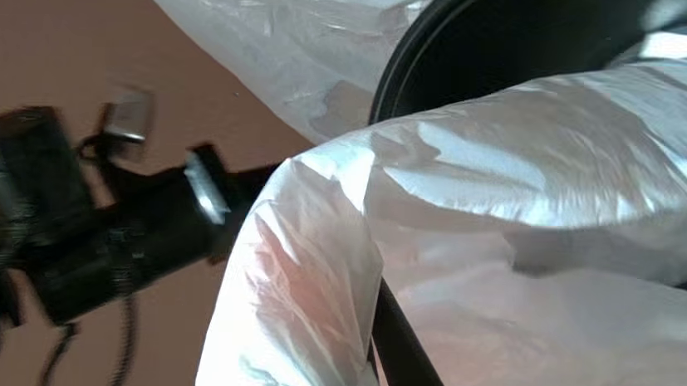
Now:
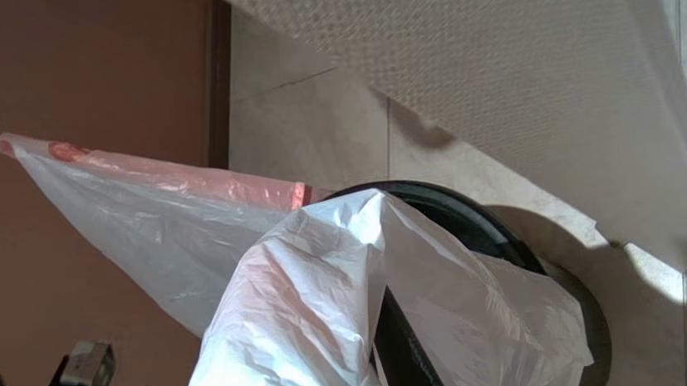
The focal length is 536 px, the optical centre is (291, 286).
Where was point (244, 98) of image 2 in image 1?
out of view
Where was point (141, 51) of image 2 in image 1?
out of view
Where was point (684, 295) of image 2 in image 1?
out of view
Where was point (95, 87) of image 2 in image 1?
out of view
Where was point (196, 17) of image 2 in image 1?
out of view
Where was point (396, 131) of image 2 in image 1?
out of view
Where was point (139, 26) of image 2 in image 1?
out of view
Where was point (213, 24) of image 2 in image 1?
out of view
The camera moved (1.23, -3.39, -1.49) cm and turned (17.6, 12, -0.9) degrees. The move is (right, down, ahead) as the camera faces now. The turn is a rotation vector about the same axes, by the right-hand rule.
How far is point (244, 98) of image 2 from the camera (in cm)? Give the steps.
Match in image 1: out of view, so can't triangulate
Depth ≈ 86.7 cm
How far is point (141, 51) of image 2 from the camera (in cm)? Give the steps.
Match in image 1: out of view, so can't triangulate
Depth ≈ 74.8 cm
